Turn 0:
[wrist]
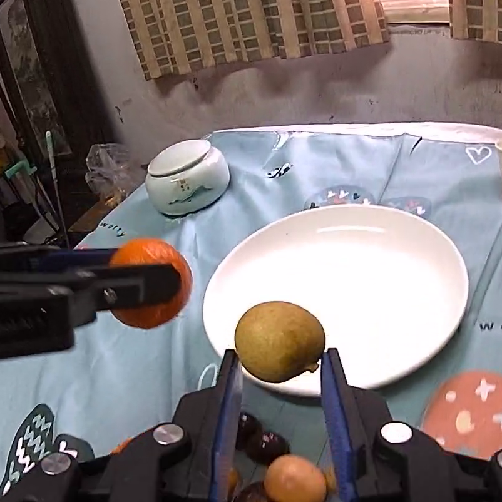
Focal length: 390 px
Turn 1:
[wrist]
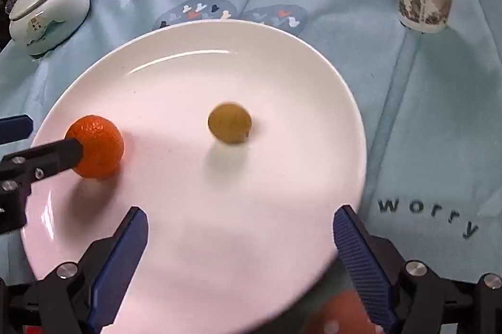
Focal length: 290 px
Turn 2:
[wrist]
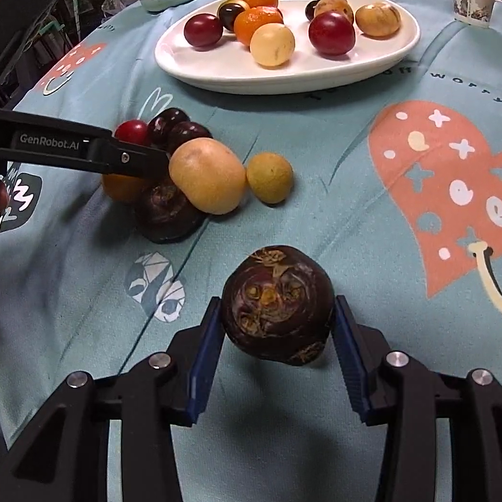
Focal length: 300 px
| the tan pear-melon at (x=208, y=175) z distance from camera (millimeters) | 142 |
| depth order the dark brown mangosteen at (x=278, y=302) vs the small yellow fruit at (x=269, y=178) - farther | small yellow fruit |
